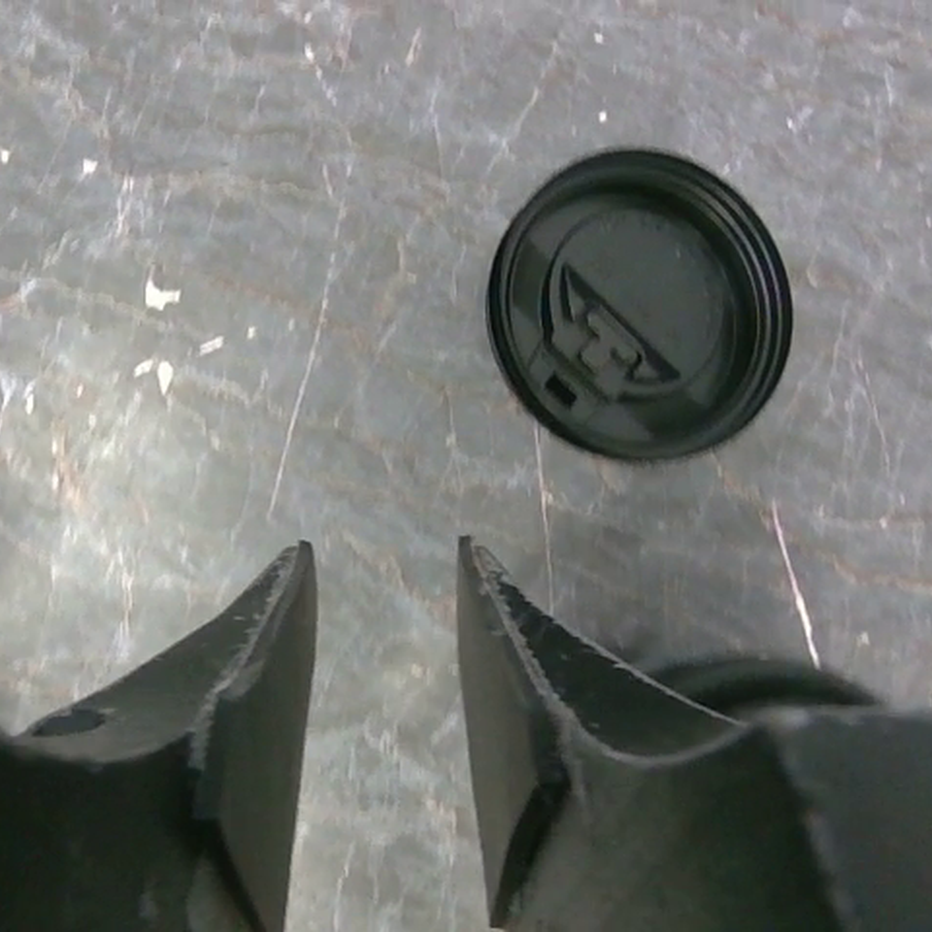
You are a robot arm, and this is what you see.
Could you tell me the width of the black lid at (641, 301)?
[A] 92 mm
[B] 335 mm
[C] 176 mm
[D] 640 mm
A
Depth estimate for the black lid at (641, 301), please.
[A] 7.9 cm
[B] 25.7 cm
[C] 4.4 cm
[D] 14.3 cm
B
